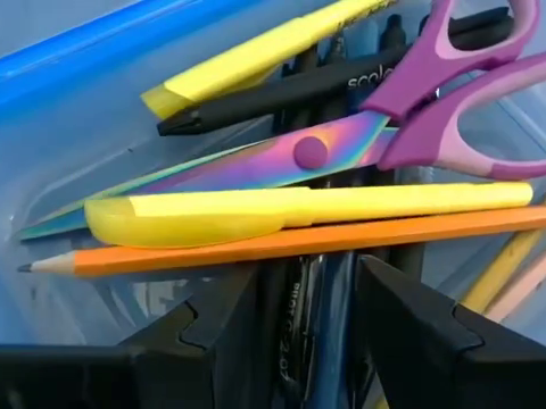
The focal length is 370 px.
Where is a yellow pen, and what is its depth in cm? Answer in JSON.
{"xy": [195, 219], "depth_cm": 9.0}
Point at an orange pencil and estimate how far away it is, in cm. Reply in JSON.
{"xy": [112, 260], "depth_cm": 9.0}
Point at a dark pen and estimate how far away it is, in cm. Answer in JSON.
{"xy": [271, 97], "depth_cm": 10.9}
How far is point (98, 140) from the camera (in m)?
0.123
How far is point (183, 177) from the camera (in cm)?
10.2
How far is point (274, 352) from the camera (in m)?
0.102
